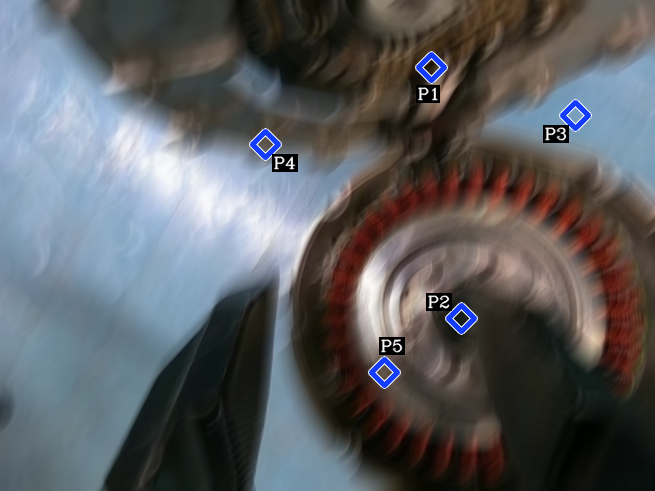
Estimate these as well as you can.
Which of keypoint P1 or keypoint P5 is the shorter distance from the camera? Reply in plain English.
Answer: Going with keypoint P1.
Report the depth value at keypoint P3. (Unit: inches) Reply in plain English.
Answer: 5.1 inches or so.
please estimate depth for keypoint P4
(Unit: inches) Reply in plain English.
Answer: About 4.1 inches from the camera.
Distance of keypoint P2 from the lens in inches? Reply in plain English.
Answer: The camera is 4.3 inches from keypoint P2.
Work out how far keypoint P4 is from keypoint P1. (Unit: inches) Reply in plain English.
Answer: approx 1.7 inches
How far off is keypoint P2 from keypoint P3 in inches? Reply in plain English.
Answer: It's about 3.1 inches.
